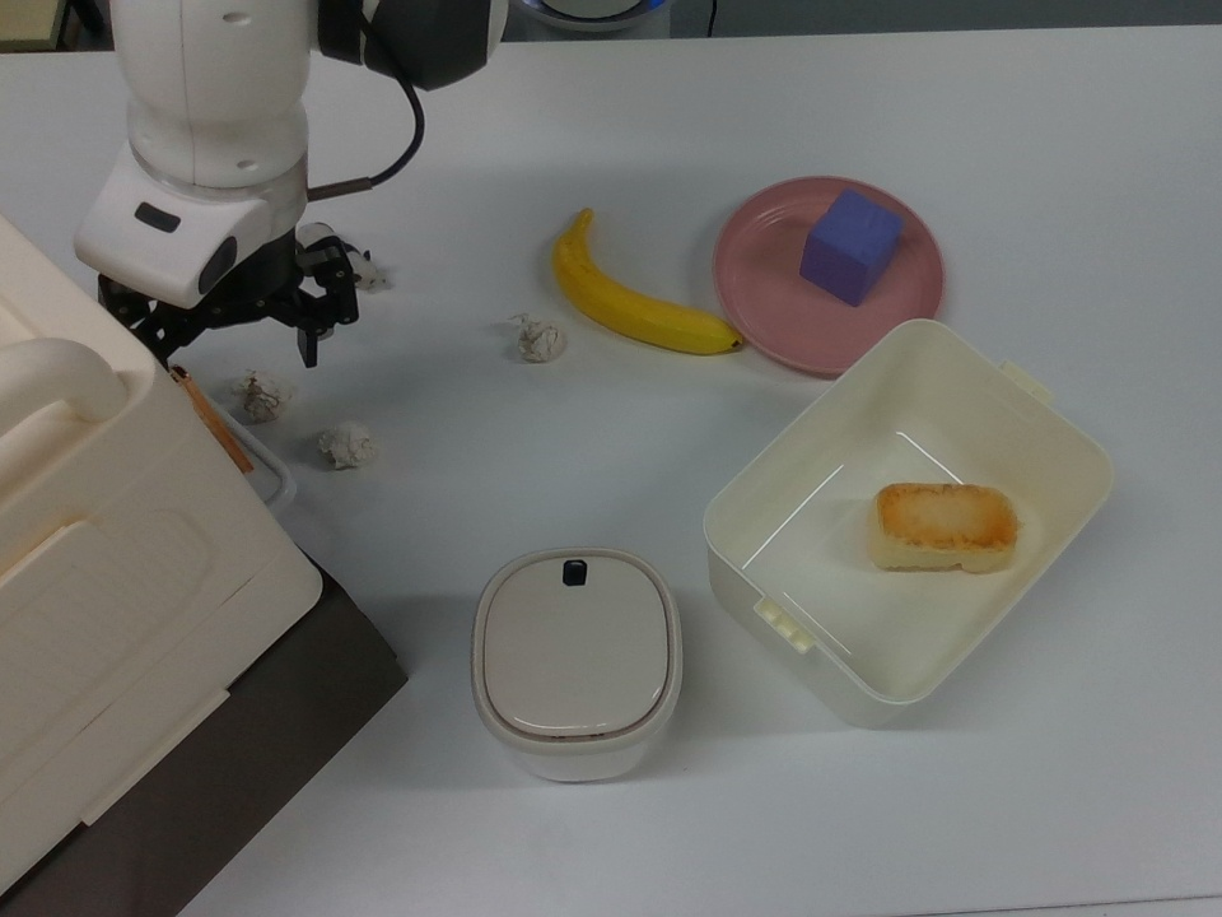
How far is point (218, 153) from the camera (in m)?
0.549
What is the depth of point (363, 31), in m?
0.577
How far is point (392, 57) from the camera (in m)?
0.590
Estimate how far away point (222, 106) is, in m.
0.520
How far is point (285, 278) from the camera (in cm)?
66.4
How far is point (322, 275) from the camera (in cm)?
71.4
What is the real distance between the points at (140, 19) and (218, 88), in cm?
4.0
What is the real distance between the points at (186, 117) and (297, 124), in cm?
6.2
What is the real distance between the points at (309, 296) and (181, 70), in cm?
25.3
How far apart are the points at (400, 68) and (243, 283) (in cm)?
15.1
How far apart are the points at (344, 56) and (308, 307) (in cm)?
19.4
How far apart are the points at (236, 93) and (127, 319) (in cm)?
20.6
